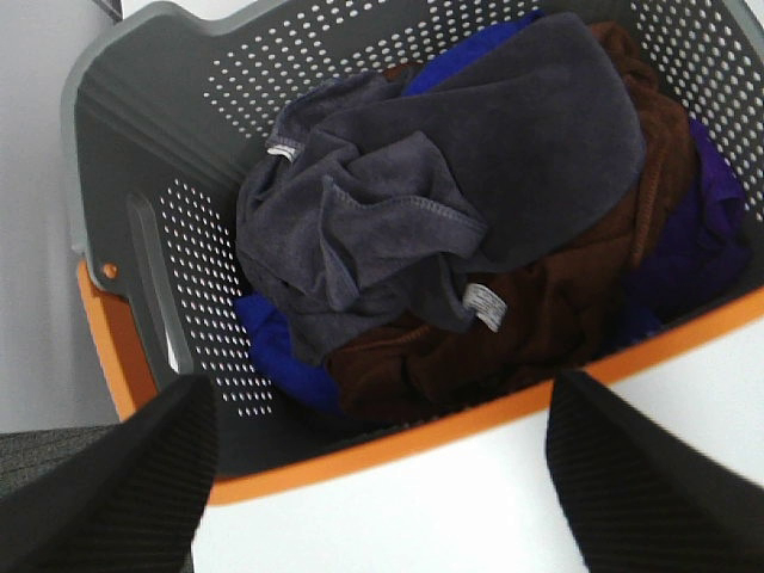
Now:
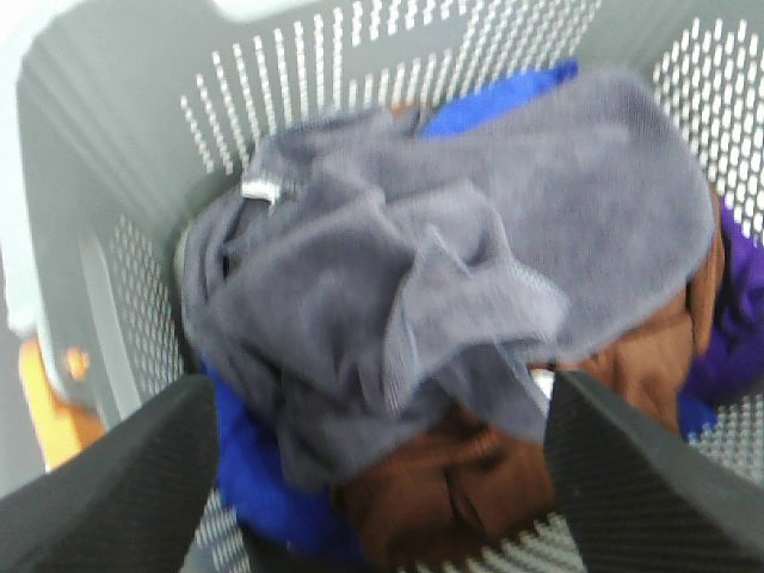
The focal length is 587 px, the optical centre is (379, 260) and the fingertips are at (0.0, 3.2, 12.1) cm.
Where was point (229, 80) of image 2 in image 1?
[234, 74]
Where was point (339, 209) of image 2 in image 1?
[313, 165]
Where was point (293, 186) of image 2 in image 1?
[302, 146]
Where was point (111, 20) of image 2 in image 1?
[133, 52]
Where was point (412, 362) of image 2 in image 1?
[344, 273]
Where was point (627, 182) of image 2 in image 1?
[564, 117]
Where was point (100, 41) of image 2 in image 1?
[130, 66]
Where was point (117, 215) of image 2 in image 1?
[171, 179]
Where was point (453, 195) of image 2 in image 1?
[407, 144]
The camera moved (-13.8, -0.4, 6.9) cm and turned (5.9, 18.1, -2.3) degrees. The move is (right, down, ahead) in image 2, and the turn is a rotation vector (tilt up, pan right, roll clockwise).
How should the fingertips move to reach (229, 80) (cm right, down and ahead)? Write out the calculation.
Match in image 1: (234, 74)
Lens distortion: small
Corrected for the turn = (234, 74) rotated by (-5.9, -18.1, 2.3) degrees = (29, 108)
Shift in x = 29 - 229 = -200 px
Pixels from centre = 29 - 379 = -350 px
Depth = (focal length * move right - pixels from centre * move ahead) / shift = (587 * (-13.8) - (-350) * 6.9) / (-200) = (-8100.6 - (-2415)) / (-200) = -5685.6 / (-200) = 28.4 cm
Right of the camera = (x - centre x) * depth / focal length = (229 - 379) * 28.4 / 587 = -7.3 cm
Down from the camera = (y - centre y) * depth / focal length = (80 - 260) * 28.4 / 587 = -8.7 cm
From the fingertips = (right, down, depth) - fingertips = (-7.3, -8.7, 28.4) - (0.0, 3.2, 12.1) = (-7.3, -11.9, 16.3) cm
Between the fingers? no
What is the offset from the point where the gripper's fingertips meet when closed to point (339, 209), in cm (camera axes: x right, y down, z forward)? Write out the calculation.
Match in image 1: (313, 165)
Lens distortion: small
Corrected for the turn = (313, 165) rotated by (-5.9, -18.1, 2.3) degrees = (116, 214)
Shift in x = 116 - 339 = -223 px
Pixels from centre = 116 - 379 = -263 px
Depth = (focal length * move right - pixels from centre * move ahead) / shift = (587 * (-13.8) - (-263) * 6.9) / (-223) = (-8100.6 - (-1814.7)) / (-223) = -6285.9 / (-223) = 28.2 cm
Right of the camera = (x - centre x) * depth / focal length = (339 - 379) * 28.2 / 587 = -1.9 cm
Down from the camera = (y - centre y) * depth / focal length = (209 - 260) * 28.2 / 587 = -2.5 cm
From the fingertips = (right, down, depth) - fingertips = (-1.9, -2.5, 28.2) - (0.0, 3.2, 12.1) = (-1.9, -5.7, 16.1) cm
Between the fingers? no
